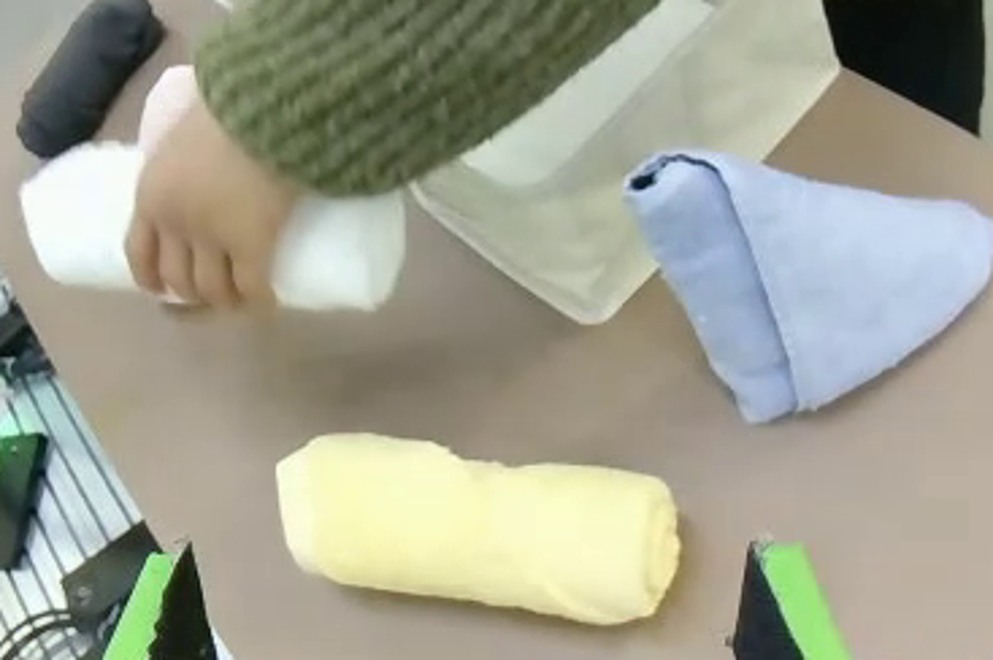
The breadth of the yellow roll at (380, 512) is about 7.7 cm.
In the real scene, the blue cone towel at (807, 282) and the yellow roll at (380, 512) are separated by 26.4 cm, point to point.
